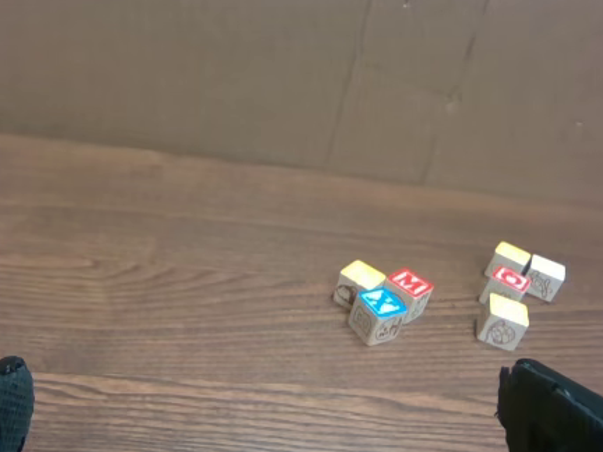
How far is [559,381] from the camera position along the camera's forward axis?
81 millimetres

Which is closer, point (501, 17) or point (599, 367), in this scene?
point (599, 367)

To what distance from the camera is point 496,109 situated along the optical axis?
64.1 centimetres

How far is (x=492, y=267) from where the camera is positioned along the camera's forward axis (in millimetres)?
479

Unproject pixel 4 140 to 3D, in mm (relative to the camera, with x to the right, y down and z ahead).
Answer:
(-371, -107, 532)

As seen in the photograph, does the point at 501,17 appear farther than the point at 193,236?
Yes

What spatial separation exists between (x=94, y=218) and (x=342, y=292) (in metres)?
0.25

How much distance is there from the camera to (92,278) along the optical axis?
35.5cm

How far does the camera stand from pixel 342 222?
1.727 feet

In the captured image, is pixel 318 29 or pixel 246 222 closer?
pixel 246 222

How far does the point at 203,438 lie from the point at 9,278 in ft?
0.67

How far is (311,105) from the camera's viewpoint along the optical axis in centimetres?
60.5

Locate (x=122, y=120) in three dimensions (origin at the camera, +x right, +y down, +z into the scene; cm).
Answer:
(-24.1, -14.1, 58.8)

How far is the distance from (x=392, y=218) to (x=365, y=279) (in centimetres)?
19.5

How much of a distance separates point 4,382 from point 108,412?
8.30 inches

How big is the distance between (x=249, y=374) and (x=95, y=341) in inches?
4.27

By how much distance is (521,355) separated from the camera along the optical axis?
38.9 cm

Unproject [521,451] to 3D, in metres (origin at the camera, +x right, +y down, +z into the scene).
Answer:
(0.041, 0.042, 0.088)

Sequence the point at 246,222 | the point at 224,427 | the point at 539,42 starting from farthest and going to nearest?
the point at 539,42
the point at 246,222
the point at 224,427

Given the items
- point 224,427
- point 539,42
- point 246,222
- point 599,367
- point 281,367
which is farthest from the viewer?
point 539,42

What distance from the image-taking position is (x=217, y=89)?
58.2 cm

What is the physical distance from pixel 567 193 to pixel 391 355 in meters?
0.52

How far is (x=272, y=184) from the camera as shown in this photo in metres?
0.57
